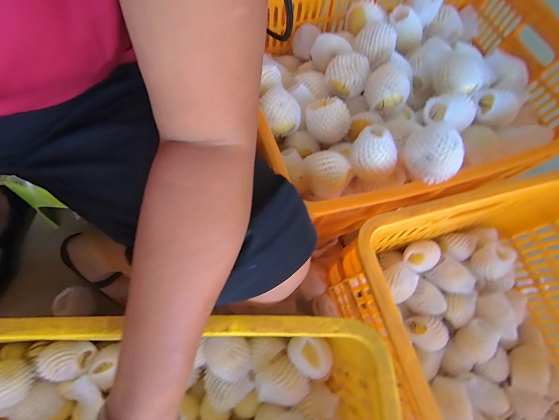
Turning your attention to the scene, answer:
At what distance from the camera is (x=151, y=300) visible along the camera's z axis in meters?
0.205

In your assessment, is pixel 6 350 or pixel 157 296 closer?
pixel 157 296

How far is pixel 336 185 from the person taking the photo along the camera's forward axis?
0.379m

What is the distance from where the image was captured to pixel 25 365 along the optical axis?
405 mm

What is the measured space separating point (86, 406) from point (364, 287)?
16.70 inches

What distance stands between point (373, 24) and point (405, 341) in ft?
1.693

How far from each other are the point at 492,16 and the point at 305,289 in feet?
2.106

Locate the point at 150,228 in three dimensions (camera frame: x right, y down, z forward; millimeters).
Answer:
(-98, 14, 212)

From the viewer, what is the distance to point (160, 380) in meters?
0.194

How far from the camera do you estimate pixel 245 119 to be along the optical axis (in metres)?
0.217

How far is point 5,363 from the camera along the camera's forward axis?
1.313 feet

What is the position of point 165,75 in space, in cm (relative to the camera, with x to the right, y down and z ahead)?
(-7.5, -8.8, 18.2)

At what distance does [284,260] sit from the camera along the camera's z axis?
262 millimetres

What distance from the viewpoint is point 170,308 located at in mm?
203

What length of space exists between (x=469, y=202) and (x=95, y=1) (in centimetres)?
41.1

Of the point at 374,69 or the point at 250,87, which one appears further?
the point at 374,69

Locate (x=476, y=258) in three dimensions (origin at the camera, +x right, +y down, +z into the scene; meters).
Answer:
(0.378, 0.094, 0.535)

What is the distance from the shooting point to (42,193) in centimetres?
42.8

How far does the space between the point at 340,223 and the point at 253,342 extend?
23.0 cm

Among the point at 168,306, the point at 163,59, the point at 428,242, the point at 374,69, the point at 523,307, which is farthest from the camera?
the point at 523,307

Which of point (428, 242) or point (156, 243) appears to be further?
point (428, 242)

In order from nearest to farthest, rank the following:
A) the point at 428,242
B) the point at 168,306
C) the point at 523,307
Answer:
1. the point at 168,306
2. the point at 428,242
3. the point at 523,307

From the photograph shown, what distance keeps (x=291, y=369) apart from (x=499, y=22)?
734 mm
